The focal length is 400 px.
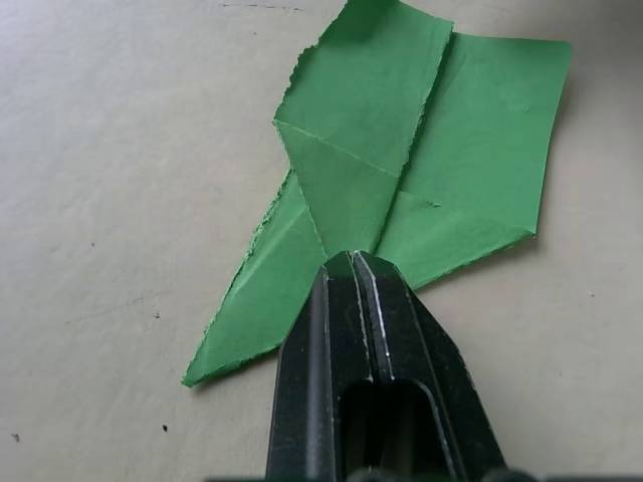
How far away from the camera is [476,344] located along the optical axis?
0.100 metres

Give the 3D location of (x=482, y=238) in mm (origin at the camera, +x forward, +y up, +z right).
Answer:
(109, 0, 44)

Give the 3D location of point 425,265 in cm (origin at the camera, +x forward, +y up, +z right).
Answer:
(10.6, -0.7, 2.8)

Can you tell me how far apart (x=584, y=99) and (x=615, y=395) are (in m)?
0.097

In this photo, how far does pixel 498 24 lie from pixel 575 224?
86 mm

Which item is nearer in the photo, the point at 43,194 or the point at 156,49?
the point at 43,194

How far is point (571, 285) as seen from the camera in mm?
108

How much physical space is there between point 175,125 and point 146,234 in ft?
0.128

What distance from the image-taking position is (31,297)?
99 millimetres

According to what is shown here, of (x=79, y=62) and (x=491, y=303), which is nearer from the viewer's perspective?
(x=491, y=303)

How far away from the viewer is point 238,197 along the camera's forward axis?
0.115 meters

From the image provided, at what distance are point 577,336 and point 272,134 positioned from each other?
10.3 cm

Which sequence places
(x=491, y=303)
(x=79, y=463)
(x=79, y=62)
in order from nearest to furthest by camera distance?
(x=79, y=463) → (x=491, y=303) → (x=79, y=62)

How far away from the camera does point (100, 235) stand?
0.108 metres

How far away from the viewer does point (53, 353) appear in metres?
0.094

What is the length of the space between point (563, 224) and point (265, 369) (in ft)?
0.308

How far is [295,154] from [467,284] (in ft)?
0.200

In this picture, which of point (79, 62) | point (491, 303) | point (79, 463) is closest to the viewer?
point (79, 463)

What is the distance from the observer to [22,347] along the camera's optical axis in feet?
0.307

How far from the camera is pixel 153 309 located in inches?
3.92

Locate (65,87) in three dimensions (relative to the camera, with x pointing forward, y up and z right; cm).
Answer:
(13.0, 5.1, -8.5)

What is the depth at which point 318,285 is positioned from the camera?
8.1cm
